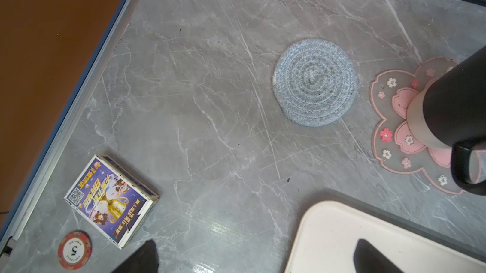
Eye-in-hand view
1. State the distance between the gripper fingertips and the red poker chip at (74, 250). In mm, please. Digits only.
269
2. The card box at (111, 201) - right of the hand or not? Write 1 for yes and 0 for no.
0
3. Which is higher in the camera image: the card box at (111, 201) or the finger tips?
the card box at (111, 201)
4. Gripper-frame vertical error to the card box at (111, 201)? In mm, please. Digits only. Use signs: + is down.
76
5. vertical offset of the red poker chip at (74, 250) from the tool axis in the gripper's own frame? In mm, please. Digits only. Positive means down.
132
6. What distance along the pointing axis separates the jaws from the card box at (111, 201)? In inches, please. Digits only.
4.5
